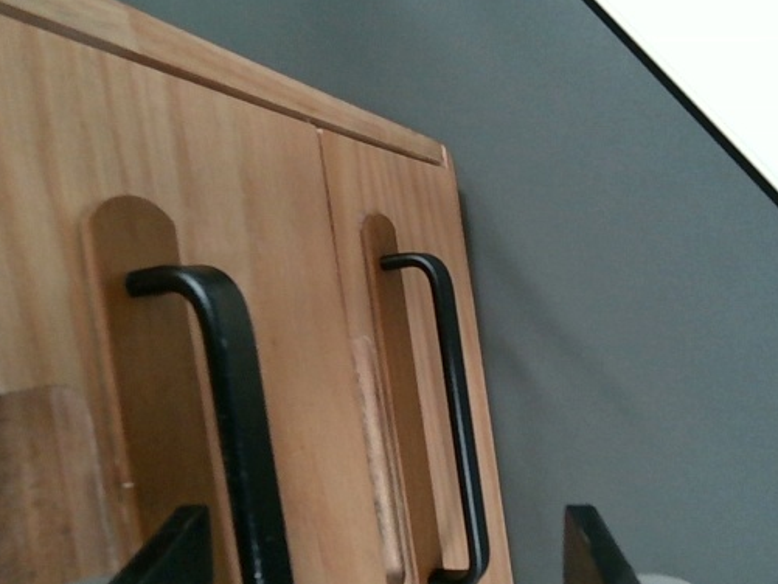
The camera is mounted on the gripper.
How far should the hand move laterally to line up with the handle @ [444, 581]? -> right by 22 millimetres
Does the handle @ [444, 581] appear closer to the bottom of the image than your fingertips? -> yes
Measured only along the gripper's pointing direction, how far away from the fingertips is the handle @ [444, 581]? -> 127 millimetres
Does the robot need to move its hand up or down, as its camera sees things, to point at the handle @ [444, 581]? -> down
